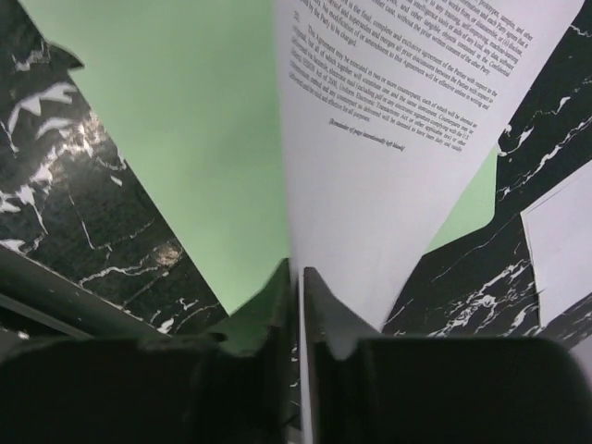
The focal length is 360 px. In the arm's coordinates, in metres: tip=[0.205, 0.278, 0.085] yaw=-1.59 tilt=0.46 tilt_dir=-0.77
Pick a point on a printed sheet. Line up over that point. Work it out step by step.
Printed sheet: at (398, 139)
Where the gripper would land: (255, 197)
Error right in the picture ≈ 0.091 m
Error up in the picture ≈ 0.026 m
Picture right, in the arm's axes = (cos(yaw), sin(yaw)) = (cos(-1.59), sin(-1.59)) = (-0.019, -1.000)
Picture up, in the arm's axes = (-sin(yaw), cos(yaw)) = (1.000, -0.019)
Move = error right × picture right + error up × picture up = 0.091 × (-0.019, -1.000) + 0.026 × (1.000, -0.019) = (0.024, -0.091) m
Target = tip + move = (0.205, 0.278) + (0.024, -0.091) = (0.229, 0.187) m
Distance to move = √(0.024² + (-0.091)²) = 0.094 m
Lined up before the move (within 0.02 m)? 0.094 ≥ 0.02, so no
